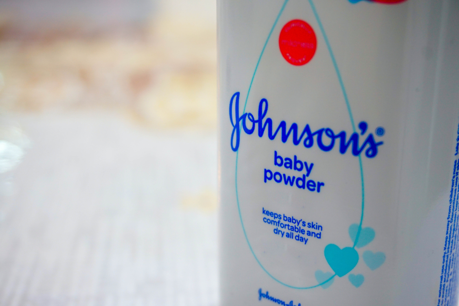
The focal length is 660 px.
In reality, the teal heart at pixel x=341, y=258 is 1 cm wide.
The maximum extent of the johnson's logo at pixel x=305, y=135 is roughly 5 cm.
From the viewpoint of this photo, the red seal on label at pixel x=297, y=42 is 19 cm away.
